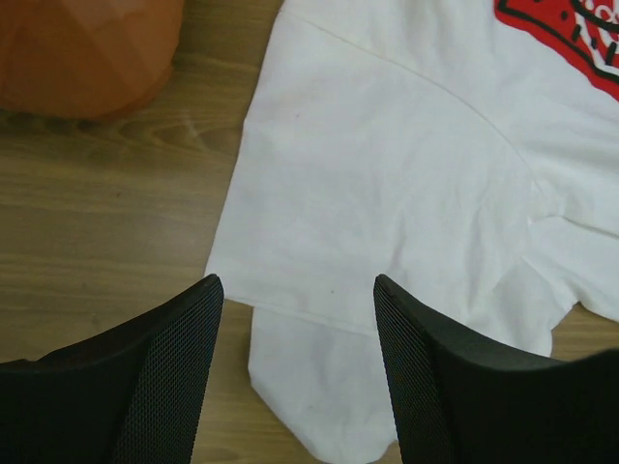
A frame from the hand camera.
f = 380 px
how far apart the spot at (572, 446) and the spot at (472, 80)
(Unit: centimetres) 30.1 cm
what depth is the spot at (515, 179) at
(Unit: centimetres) 28.7 cm
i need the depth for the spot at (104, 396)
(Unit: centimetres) 6.7 cm
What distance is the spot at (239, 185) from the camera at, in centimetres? 26.4 cm
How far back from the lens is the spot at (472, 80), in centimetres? 28.9 cm
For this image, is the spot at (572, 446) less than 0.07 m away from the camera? Yes
